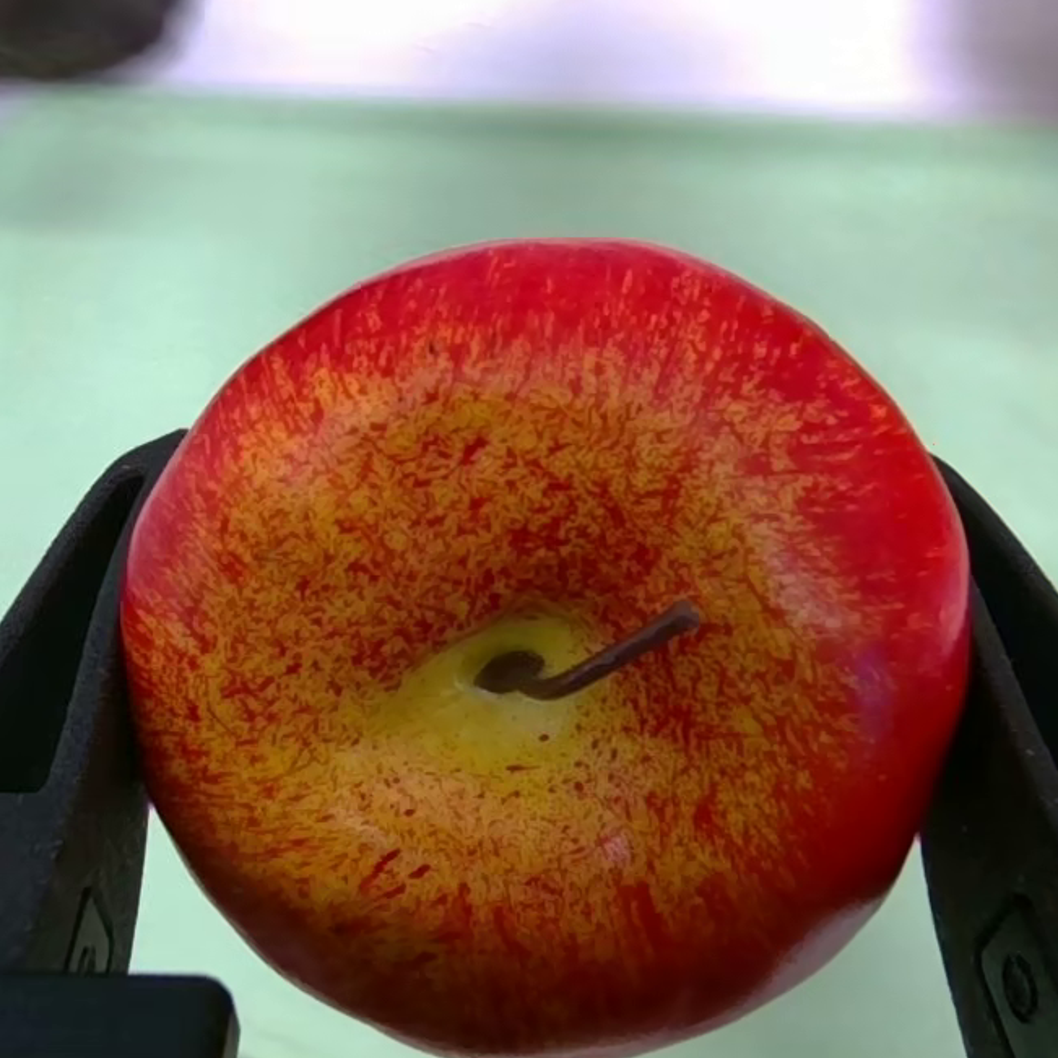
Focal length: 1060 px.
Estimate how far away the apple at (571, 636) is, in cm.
8.4
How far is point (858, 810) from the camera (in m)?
0.08
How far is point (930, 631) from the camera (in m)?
0.08
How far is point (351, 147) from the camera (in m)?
0.29
